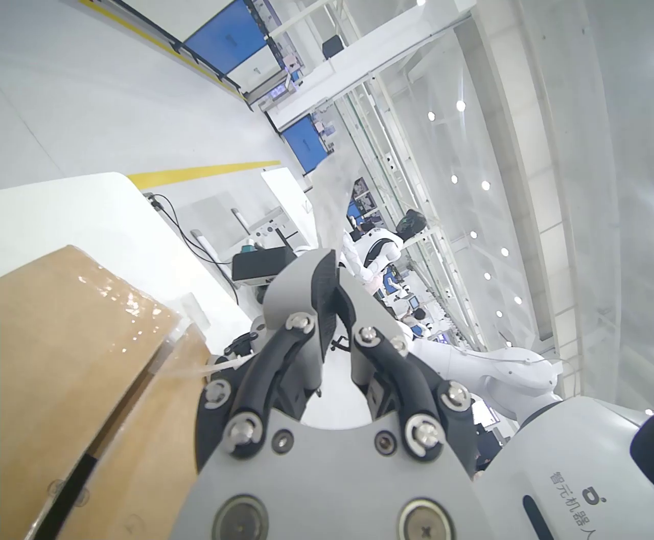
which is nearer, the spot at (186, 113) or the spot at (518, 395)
I'd say the spot at (518, 395).
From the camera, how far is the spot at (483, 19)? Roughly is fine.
The depth is 317 cm.
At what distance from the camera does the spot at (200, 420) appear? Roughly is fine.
About 7 cm from the camera.
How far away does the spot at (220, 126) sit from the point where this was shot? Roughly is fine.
The camera is 301 cm from the spot at (220, 126).
